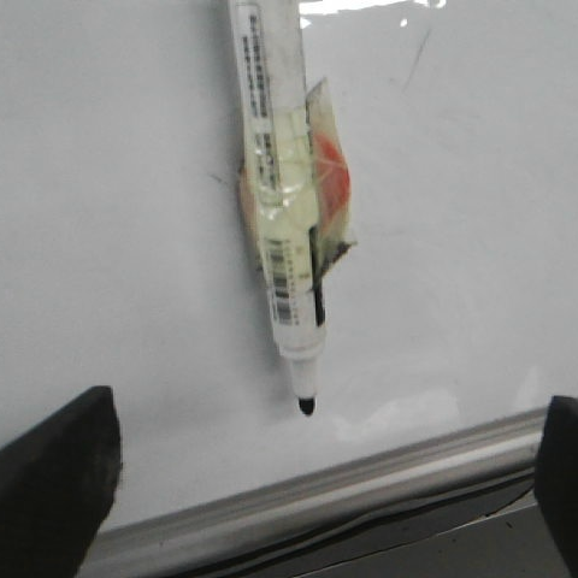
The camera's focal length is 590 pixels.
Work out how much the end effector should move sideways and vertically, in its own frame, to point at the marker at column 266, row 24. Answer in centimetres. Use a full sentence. Aligning the claw with the marker at column 266, row 24 in the gripper's own frame takes 1.3 centimetres to the left and 7.5 centimetres up.
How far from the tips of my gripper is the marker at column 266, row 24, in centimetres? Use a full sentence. The distance separating the marker from the fingertips is 8.6 centimetres.
